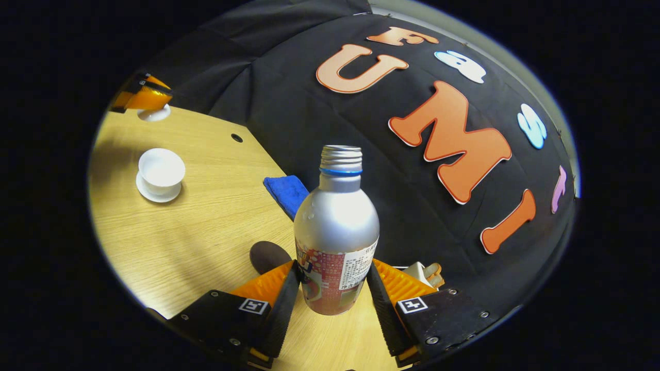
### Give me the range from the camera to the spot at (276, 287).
92 mm

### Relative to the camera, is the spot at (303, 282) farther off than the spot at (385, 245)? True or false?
false

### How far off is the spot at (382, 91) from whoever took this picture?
440 mm

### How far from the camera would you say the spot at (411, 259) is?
484 mm

